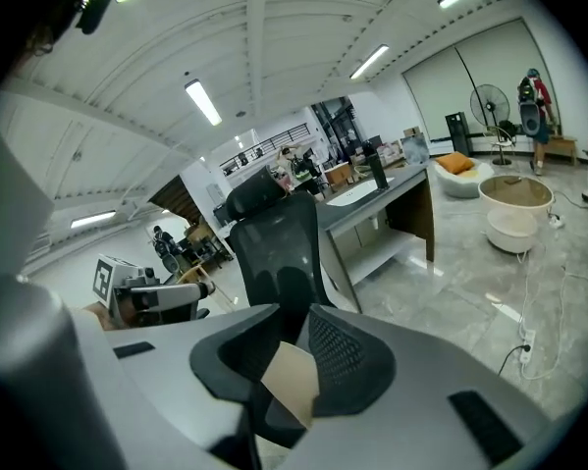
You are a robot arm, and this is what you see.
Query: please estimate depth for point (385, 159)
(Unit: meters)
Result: 4.011 m from the camera.
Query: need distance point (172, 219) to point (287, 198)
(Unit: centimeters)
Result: Close to 689.7 cm.
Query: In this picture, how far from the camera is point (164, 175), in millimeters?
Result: About 3026 mm from the camera.
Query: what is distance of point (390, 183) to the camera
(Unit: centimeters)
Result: It's about 69.2 cm away.
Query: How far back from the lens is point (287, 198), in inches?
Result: I'd estimate 24.3 in.
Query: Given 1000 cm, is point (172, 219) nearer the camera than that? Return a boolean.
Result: True
